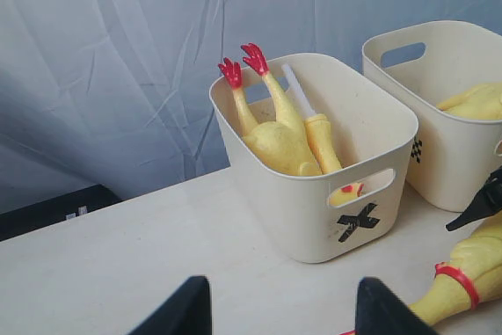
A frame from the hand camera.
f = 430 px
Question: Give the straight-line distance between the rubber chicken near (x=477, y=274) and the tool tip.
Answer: ~341 mm

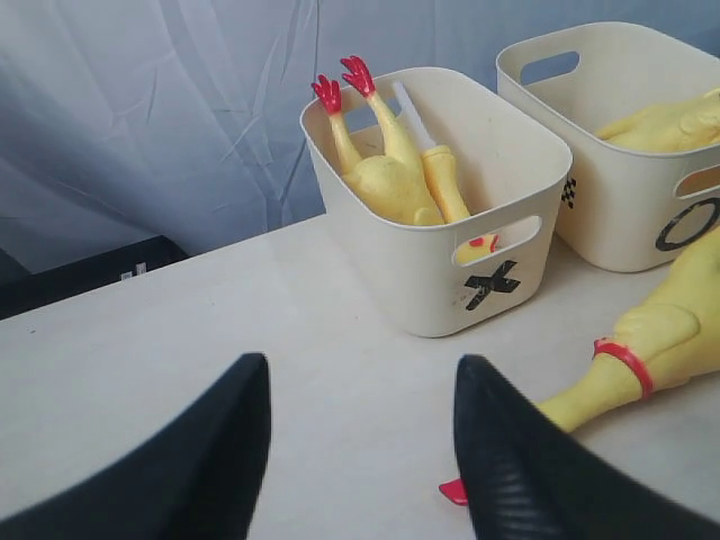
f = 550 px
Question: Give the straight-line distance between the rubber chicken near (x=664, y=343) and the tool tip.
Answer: ~352 mm

